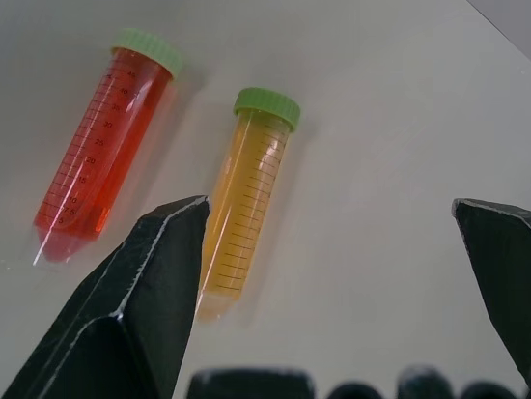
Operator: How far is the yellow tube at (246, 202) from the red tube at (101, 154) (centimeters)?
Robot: 7.2 cm
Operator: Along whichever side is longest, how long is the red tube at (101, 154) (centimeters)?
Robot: 11.7 cm
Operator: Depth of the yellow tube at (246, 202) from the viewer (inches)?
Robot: 7.6 in
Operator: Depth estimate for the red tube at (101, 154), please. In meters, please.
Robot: 0.178 m
